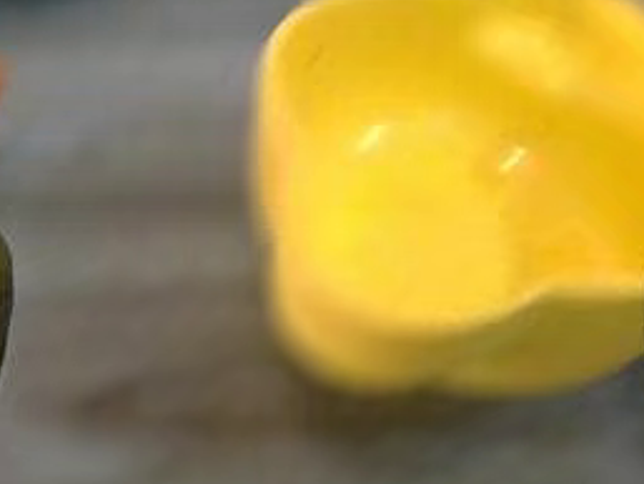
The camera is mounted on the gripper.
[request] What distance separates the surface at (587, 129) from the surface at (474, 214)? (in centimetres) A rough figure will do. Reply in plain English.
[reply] roughly 4 centimeters
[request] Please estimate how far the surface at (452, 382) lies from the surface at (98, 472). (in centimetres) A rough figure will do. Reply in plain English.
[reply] Looks like 8 centimeters.
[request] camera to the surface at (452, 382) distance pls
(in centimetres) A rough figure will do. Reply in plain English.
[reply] Around 22 centimeters.
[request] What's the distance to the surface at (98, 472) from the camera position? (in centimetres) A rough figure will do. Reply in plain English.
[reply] Approximately 21 centimeters.
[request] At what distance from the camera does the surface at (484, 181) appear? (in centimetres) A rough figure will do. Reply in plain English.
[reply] Maybe 27 centimeters.
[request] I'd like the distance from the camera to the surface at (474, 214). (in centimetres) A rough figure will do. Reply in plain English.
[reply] 26 centimeters.
